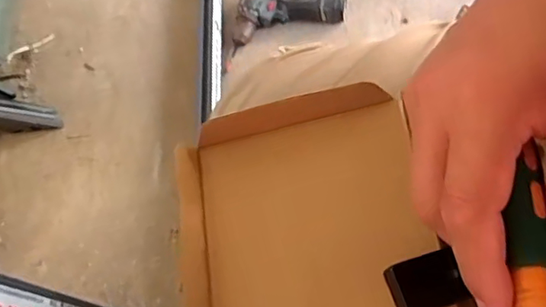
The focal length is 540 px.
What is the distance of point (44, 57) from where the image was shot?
3.564 ft

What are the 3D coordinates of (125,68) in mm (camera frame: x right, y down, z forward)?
(-278, -164, 1058)

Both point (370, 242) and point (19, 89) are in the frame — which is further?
point (19, 89)

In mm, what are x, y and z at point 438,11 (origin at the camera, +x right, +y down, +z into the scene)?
(322, -274, 1022)

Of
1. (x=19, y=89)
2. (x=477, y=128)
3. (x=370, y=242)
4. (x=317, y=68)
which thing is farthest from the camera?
(x=19, y=89)

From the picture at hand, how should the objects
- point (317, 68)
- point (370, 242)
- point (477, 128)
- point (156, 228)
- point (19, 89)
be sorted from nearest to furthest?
point (477, 128), point (370, 242), point (317, 68), point (156, 228), point (19, 89)

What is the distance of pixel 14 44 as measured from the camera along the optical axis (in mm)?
1124

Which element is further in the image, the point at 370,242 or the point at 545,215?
the point at 370,242

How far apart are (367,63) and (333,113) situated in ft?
0.194

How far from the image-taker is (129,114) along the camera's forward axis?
1029 mm

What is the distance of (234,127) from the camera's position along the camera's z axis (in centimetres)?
37.1

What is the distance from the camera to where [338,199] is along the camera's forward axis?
0.349 m

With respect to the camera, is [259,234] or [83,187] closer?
[259,234]

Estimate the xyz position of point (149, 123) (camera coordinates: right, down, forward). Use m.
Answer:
(-0.224, -0.056, 1.024)

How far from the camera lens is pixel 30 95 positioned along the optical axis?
1.086m

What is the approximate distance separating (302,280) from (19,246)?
2.537 ft

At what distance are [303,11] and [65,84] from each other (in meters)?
0.476

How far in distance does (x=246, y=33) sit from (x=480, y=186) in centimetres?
87.2

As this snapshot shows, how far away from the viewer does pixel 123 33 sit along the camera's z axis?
1.087 metres

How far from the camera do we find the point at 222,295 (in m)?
0.335

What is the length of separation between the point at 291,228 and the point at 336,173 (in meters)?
0.046

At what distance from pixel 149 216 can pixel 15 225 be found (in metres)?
0.233

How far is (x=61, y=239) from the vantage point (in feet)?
3.150
